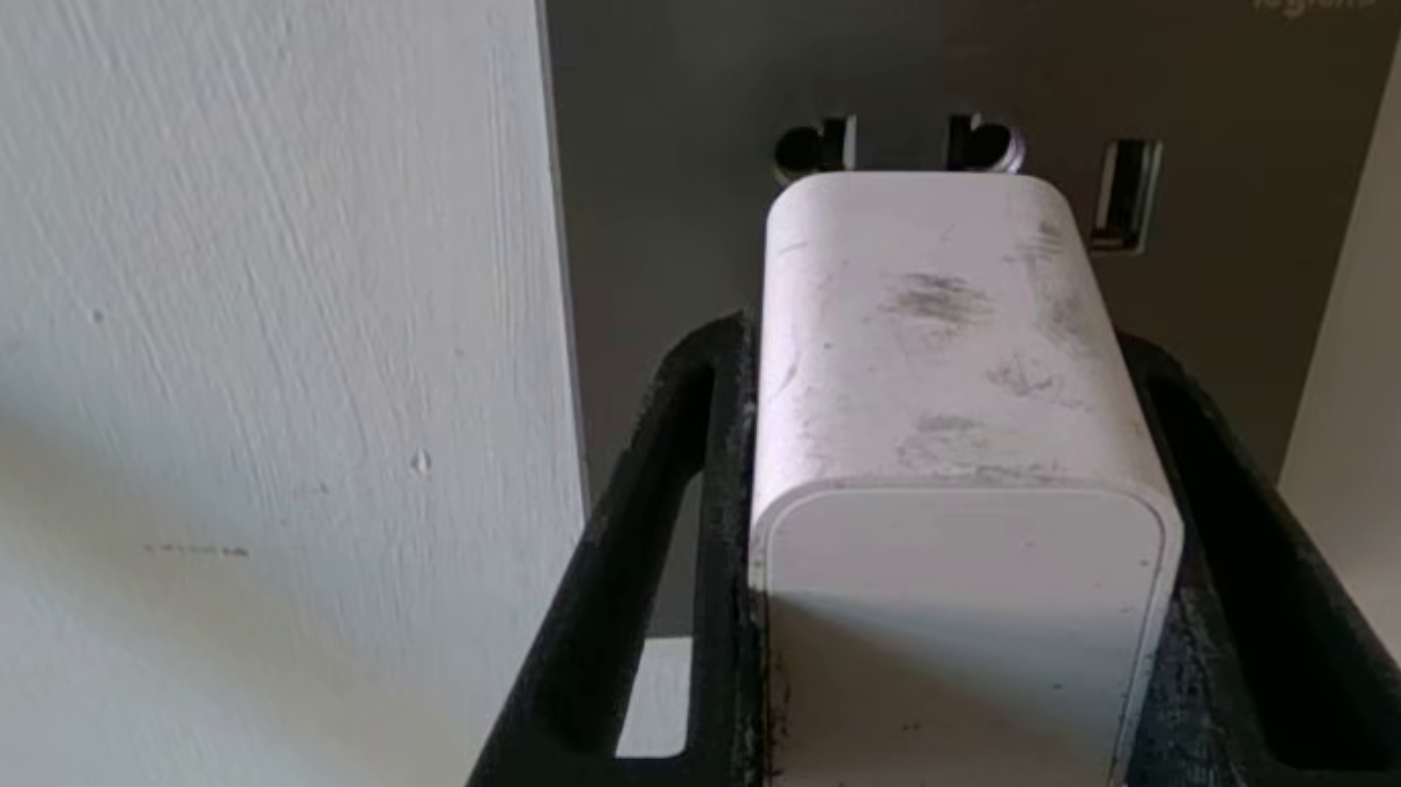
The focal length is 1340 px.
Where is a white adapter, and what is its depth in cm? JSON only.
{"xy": [965, 512], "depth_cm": 9.0}
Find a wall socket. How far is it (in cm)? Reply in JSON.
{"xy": [1128, 60], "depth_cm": 13.7}
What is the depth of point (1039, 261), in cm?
11.2
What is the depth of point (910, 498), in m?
0.089
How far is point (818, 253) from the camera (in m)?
0.114
